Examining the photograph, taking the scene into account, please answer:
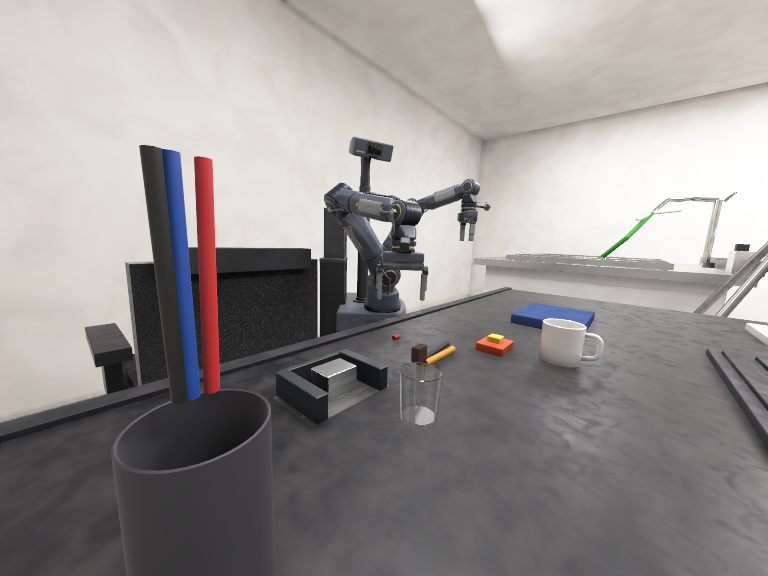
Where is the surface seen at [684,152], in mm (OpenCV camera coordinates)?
(3908, -1762, 3738)

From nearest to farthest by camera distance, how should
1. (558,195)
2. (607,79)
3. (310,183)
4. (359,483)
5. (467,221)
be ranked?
(359,483)
(467,221)
(310,183)
(607,79)
(558,195)

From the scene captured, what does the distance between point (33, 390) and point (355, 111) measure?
3.365 metres

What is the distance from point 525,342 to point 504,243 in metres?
4.960

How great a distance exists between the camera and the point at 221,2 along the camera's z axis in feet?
6.832

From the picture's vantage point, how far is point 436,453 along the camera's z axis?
14.99 inches

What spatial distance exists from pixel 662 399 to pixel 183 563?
74.4 centimetres

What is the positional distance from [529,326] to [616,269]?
1.877 m

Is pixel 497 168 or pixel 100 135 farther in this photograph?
pixel 497 168

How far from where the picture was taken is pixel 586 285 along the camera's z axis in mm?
2506

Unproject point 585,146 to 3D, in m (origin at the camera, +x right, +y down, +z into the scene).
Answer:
(3.091, -2.171, 4.410)

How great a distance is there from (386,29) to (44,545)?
3.587m

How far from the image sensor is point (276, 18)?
7.810 feet

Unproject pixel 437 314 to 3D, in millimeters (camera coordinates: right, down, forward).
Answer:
(210, 104, 1127)

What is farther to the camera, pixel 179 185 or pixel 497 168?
pixel 497 168

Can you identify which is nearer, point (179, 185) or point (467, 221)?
point (179, 185)

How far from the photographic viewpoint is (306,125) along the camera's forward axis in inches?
106.64

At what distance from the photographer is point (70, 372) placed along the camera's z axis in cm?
175.6

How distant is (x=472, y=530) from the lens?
280 millimetres

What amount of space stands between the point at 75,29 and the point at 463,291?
547.3 centimetres

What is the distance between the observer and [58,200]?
1.630 m

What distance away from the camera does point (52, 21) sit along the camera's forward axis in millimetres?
1532

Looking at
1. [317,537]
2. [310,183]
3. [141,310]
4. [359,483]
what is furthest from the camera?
[310,183]
